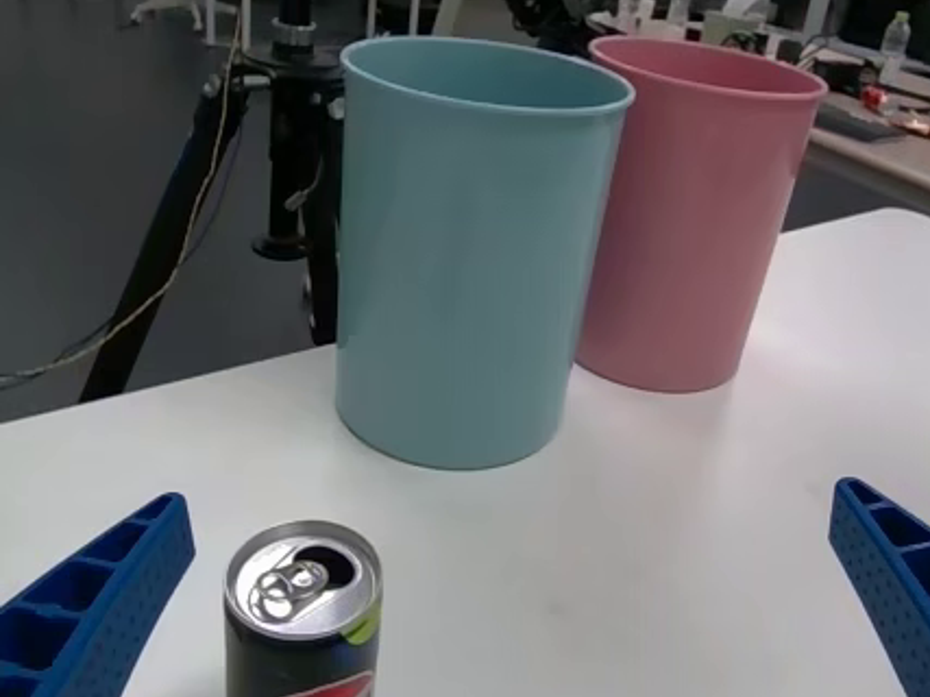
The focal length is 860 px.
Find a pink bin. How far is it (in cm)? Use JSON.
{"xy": [706, 170], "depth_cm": 53.8}
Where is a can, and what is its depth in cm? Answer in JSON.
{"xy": [303, 626], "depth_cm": 27.0}
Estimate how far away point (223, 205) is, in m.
2.918
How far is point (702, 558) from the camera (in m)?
0.462
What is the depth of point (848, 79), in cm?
225.6
